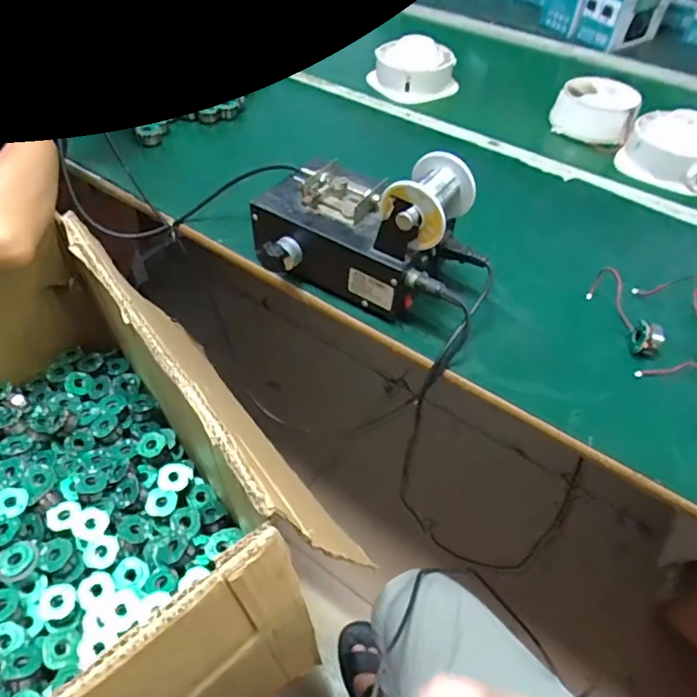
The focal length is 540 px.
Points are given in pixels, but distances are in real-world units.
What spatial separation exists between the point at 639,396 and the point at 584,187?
1.112ft

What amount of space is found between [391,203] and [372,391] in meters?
0.997

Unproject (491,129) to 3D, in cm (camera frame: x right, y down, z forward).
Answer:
(38.0, -58.2, 142.8)

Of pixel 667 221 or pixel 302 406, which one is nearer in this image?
pixel 667 221

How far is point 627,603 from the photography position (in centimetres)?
117.5

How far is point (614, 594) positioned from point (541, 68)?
1165 mm

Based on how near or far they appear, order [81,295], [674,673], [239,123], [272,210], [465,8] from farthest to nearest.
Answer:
[465,8], [674,673], [239,123], [81,295], [272,210]

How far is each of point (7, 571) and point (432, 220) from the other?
51.9cm

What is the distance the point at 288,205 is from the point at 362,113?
1.291 feet

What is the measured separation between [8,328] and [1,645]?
1.178 ft

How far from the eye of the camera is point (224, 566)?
1.155 feet

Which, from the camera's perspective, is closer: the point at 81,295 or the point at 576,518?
the point at 81,295

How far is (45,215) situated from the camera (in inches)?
22.86

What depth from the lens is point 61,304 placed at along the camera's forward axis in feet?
2.195

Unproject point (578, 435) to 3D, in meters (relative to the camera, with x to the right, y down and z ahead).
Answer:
(0.201, 0.076, 0.468)

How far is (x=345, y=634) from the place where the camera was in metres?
1.022

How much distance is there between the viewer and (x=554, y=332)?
57.4cm

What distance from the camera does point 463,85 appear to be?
4.780ft

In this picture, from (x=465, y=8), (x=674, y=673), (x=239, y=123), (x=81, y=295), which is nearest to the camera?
(x=81, y=295)

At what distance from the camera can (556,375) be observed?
0.524m

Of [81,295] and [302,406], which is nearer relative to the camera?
[81,295]

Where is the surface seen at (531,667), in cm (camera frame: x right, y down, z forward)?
(18.1, 31.5, 53.2)

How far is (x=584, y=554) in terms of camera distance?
3.981 feet
